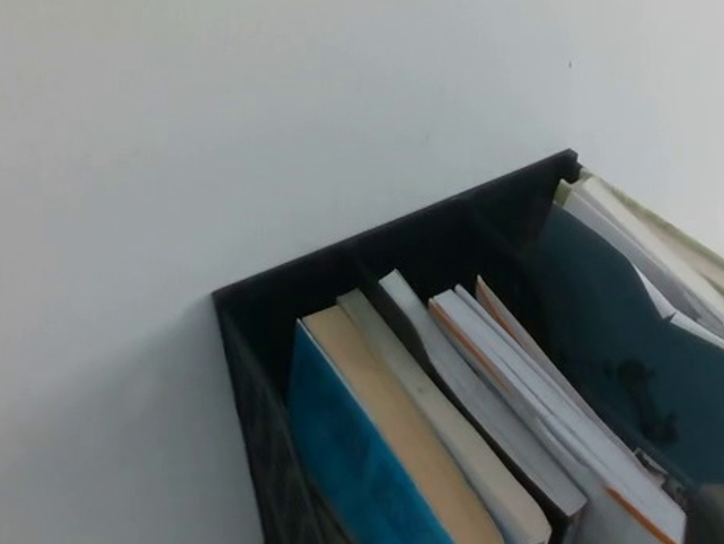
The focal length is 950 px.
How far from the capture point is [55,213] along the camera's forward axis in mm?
425

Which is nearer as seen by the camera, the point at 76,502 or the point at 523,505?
the point at 523,505

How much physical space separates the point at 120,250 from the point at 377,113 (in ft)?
0.474

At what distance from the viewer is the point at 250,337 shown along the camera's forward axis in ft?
1.741

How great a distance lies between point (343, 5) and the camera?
0.433 meters

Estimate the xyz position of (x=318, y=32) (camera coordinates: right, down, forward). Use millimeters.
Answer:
(-20, -108, 434)

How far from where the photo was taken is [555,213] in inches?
22.96

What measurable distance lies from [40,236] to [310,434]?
212 mm

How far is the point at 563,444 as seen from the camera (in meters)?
0.444

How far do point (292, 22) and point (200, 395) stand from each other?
23.8 centimetres

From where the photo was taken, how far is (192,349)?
531 millimetres

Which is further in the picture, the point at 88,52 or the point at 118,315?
the point at 118,315

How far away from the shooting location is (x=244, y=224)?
487 millimetres

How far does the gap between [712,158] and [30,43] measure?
486 millimetres

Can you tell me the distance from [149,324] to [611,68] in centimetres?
30.1

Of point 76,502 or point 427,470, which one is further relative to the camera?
point 76,502

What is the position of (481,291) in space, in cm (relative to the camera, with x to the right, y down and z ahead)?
(6.4, 1.1, 50.9)

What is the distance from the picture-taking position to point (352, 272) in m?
0.536

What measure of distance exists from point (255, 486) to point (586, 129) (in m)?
0.327

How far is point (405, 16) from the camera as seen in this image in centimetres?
45.5

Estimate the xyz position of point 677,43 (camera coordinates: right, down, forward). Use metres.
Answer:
(0.189, -0.137, 0.573)
